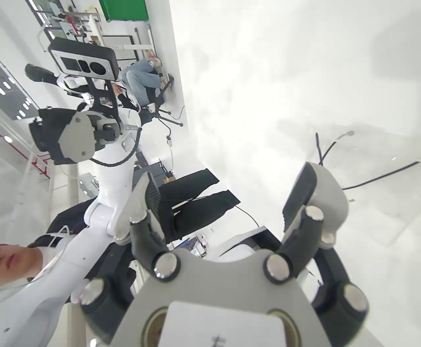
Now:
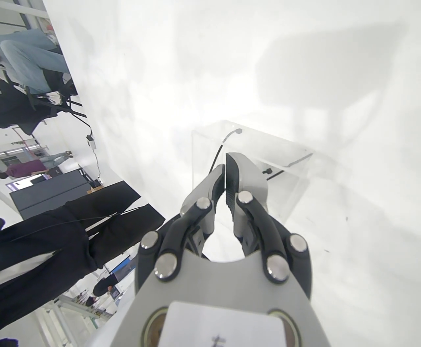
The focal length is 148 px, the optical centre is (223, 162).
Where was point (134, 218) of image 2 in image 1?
[204, 204]
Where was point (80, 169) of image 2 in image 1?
[160, 162]
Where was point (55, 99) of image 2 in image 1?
[152, 108]
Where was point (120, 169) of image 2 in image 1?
[206, 159]
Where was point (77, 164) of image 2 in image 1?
[158, 158]
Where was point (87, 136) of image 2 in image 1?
[167, 136]
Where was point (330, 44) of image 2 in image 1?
out of view
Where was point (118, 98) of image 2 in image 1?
[220, 100]
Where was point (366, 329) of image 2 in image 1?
out of view
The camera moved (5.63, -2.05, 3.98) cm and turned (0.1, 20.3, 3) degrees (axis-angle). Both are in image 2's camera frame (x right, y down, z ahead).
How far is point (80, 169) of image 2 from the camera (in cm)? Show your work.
In image 1: (160, 162)
Lens distortion: small
Corrected for the turn = (160, 162) rotated by (-0.1, -20.3, -3) degrees = (83, 168)
Shift in x = 83 − 80 = 3 px, too small to triangulate
Estimated depth ≈ 414.7 cm
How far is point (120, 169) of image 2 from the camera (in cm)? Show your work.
In image 1: (206, 159)
Lens distortion: small
Corrected for the turn = (206, 159) rotated by (-0.1, -20.3, -3) degrees = (148, 161)
Shift in x = 148 − 120 = 28 px
Pixels from centre = 148 − 223 = -75 px
Depth = (focal length × move right − pixels from centre × move ahead) / shift = (148 × 5.63 − (-75) × 3.98) / 28 = (833.24 − (-298.5)) / 28 = 1131.74 / 28 = 40.4 cm
